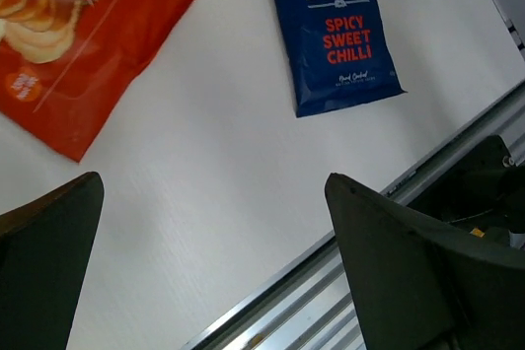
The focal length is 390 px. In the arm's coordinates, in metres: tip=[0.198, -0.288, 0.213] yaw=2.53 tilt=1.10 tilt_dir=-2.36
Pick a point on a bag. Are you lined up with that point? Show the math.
Bag: pixel (43, 18)
Where the gripper would land if lowered vertically: (140, 199)
Gap right in the image: about -0.087 m
Gap up in the image: about 0.132 m
Image right, in the arm's axes = (cos(yaw), sin(yaw)) = (cos(2.53), sin(2.53)) = (-0.819, 0.574)
Image up, in the arm's axes = (-sin(yaw), cos(yaw)) = (-0.574, -0.819)
Move = gap right * image right + gap up * image up = -0.087 * (-0.819, 0.574) + 0.132 * (-0.574, -0.819) = (-0.005, -0.158) m
New position = tip + move = (0.198, -0.288) + (-0.005, -0.158) = (0.193, -0.446) m
Length of the move = sqrt((-0.005)^2 + (-0.158)^2) = 0.158 m
Lined up (within 0.02 m)? 0.158 >= 0.02, so no
